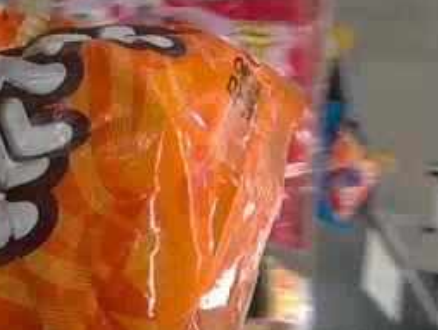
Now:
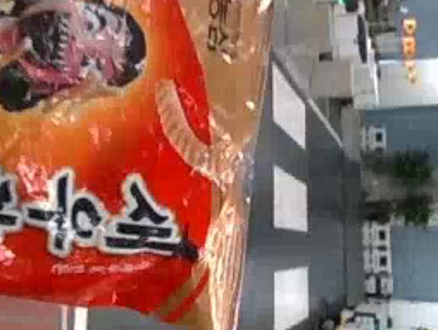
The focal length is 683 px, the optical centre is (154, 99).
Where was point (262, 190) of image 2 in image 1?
out of view
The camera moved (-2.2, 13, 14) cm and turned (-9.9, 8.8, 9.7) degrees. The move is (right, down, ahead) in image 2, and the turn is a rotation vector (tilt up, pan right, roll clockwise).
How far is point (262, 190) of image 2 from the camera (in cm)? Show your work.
Match in image 1: out of view, so can't triangulate
Depth: about 559.4 cm
